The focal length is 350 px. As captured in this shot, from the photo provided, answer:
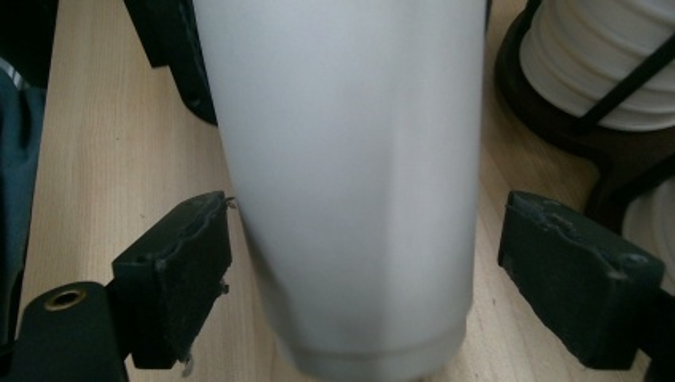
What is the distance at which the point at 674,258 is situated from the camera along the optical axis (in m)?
0.12

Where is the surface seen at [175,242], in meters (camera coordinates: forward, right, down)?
(0.066, -0.031, 0.010)

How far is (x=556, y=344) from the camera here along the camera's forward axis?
142 millimetres

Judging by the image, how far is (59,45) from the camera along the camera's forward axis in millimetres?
233

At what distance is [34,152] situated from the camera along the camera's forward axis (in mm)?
210

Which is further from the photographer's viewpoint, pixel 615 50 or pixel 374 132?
pixel 615 50

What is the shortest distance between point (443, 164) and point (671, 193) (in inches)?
4.59

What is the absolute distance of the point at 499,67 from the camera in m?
0.19

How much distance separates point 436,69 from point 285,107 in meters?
0.03

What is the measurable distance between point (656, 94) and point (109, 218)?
257 millimetres

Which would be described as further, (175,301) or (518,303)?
(518,303)

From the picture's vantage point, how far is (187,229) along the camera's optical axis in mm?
71

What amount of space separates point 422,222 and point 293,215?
2.5cm

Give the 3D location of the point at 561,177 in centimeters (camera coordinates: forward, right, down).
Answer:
(16.8, 11.0, -0.6)

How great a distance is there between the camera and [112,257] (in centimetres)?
17.2

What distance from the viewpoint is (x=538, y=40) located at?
161 millimetres

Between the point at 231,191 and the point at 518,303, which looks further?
the point at 231,191

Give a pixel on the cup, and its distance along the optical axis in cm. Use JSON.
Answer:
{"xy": [351, 174], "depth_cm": 6.3}
